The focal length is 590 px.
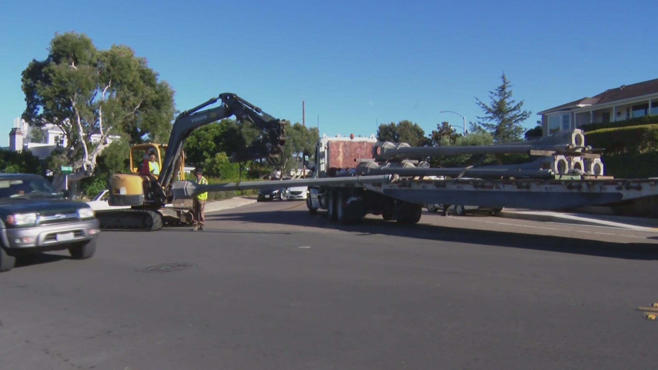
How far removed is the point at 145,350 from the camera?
5944 millimetres

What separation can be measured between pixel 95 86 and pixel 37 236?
2836 cm

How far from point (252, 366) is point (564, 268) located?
6.69 m

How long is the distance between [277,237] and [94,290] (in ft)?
22.5

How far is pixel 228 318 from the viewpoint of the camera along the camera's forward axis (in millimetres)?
7058

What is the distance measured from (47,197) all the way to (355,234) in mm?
7759

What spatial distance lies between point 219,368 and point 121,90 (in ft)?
117

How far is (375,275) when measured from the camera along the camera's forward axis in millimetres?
9531

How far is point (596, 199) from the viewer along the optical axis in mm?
12154

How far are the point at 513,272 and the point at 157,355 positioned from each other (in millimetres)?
6173

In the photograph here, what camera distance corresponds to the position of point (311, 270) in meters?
10.2

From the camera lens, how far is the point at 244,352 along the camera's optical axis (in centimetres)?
582

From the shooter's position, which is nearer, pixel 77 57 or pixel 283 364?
pixel 283 364

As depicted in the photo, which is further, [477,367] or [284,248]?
[284,248]

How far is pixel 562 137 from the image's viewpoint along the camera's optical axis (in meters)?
14.0

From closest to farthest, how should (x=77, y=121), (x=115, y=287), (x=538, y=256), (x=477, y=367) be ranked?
(x=477, y=367) → (x=115, y=287) → (x=538, y=256) → (x=77, y=121)

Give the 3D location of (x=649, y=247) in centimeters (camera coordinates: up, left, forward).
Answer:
(-141, -719, 1321)

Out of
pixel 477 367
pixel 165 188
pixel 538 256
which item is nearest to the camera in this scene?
pixel 477 367

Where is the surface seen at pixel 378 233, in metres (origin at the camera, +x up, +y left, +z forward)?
(-1.33, -1.38, 16.26)

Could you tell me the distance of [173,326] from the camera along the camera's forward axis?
6.75 m

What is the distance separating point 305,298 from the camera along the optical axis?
8.00m

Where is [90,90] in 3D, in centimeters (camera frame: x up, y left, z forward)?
(573, 1449, 3560)

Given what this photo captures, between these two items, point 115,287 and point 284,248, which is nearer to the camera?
point 115,287
